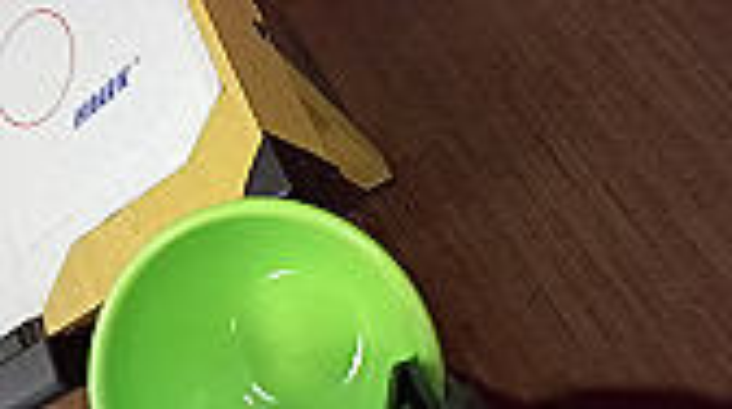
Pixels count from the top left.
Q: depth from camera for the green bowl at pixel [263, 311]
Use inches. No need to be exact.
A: 8
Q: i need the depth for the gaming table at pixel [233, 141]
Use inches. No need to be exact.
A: 12
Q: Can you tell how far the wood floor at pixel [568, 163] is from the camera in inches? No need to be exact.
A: 36
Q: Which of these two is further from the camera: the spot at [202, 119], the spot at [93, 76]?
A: spot at [93, 76]
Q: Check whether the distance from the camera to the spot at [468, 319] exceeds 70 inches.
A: no
